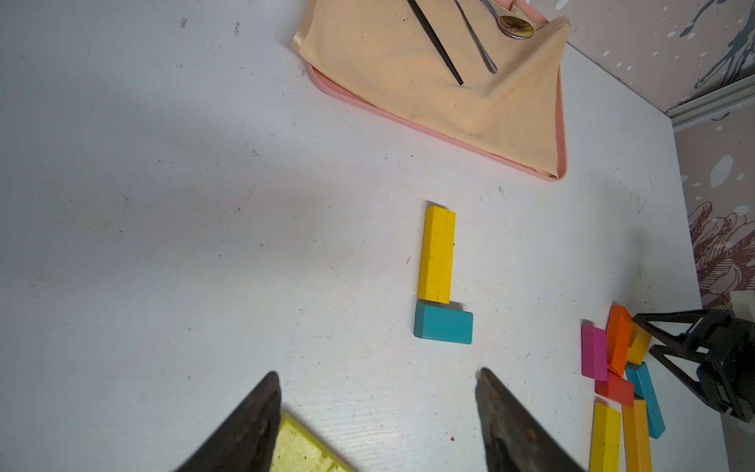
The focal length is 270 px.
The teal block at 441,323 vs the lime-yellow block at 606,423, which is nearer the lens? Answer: the teal block
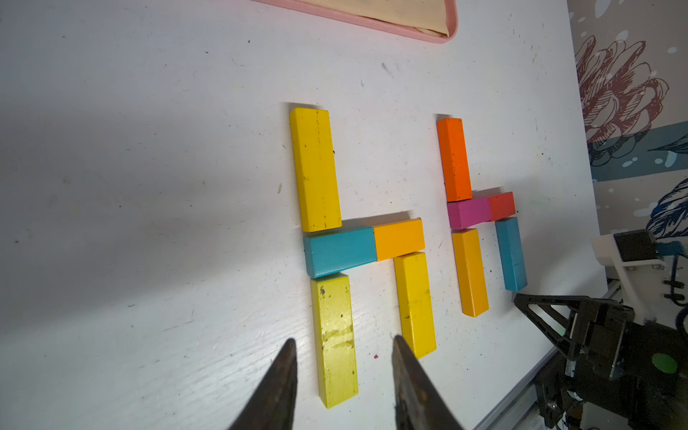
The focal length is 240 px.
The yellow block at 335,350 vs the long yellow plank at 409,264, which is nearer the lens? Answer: the yellow block
